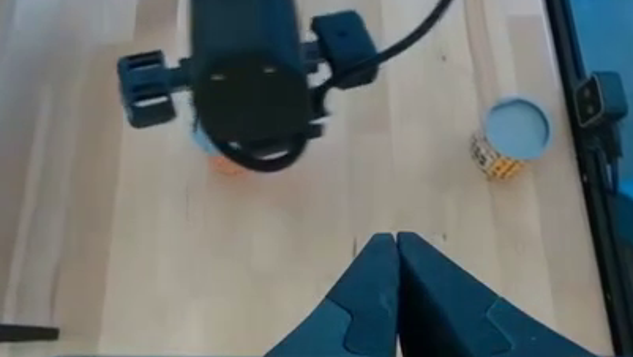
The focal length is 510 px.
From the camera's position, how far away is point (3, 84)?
571 millimetres

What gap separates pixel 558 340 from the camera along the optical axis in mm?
62

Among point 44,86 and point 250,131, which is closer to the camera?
point 250,131

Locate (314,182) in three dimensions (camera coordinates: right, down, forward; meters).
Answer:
(-0.001, 0.004, 0.525)

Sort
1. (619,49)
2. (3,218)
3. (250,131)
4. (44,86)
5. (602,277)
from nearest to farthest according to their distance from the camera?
1. (250,131)
2. (602,277)
3. (3,218)
4. (44,86)
5. (619,49)

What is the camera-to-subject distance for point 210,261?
505 mm

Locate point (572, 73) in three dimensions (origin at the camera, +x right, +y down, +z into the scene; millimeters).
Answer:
(284, -117, 549)

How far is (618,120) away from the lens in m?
0.484

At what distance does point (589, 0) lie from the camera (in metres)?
1.600

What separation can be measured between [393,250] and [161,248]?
17.74 inches

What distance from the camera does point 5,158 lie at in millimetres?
544

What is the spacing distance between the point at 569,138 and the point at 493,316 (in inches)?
20.82

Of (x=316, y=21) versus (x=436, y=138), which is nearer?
(x=316, y=21)

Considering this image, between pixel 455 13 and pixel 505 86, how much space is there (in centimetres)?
10.6

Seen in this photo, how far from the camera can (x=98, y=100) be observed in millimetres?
561

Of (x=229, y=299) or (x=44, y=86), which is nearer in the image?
(x=229, y=299)

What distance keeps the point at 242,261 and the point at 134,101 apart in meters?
0.210

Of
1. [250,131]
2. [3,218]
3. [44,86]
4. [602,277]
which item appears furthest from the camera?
[44,86]

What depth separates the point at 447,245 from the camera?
501 mm

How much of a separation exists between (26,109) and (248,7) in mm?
425

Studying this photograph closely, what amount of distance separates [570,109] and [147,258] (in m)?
0.465

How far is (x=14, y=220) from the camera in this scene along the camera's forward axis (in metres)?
0.523

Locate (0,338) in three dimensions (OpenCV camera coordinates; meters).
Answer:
(-0.247, 0.126, 0.413)
